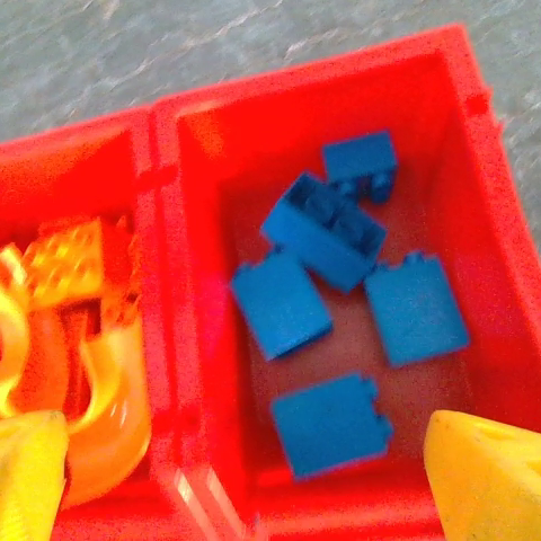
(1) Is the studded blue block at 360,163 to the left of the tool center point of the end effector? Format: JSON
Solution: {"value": false}
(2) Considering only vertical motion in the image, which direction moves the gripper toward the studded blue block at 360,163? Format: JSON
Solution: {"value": "up"}
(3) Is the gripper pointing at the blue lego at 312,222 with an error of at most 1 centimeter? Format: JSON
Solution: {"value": false}
